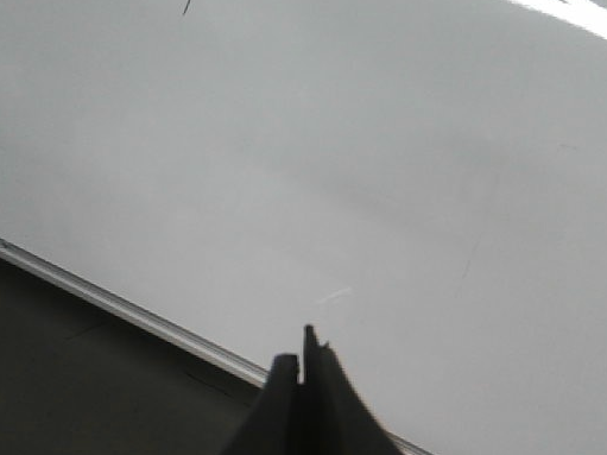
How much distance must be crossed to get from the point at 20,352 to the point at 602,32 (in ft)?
3.806

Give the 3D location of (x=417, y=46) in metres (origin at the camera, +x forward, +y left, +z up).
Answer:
(0.349, -0.067, 0.106)

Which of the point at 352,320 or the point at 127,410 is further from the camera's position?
the point at 127,410

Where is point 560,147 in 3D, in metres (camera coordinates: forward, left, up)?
(0.343, -0.148, 0.046)

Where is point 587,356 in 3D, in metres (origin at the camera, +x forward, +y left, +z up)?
(0.378, -0.181, -0.083)

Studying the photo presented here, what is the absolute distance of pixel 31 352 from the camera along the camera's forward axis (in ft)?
3.807

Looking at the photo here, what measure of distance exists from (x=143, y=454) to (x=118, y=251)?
2.445 feet

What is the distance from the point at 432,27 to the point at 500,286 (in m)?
0.167

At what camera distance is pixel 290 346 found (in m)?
0.449

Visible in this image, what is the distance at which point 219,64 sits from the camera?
39.1 cm

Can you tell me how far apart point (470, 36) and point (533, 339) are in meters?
0.196

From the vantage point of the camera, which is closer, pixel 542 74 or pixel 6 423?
pixel 542 74

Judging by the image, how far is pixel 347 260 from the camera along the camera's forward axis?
409 mm

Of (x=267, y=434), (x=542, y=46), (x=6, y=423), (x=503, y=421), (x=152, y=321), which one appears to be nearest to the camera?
(x=267, y=434)

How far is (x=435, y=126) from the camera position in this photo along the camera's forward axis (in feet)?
1.183

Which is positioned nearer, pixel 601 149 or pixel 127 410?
pixel 601 149

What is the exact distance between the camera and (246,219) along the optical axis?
0.422 meters

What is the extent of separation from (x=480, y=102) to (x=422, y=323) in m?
0.153

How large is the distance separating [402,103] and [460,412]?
0.222 metres

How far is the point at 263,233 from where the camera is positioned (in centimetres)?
42.2

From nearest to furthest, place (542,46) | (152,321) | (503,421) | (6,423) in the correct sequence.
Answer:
(542,46) < (503,421) < (152,321) < (6,423)

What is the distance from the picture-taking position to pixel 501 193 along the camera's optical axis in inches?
14.23

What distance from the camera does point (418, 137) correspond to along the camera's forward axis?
0.366 meters
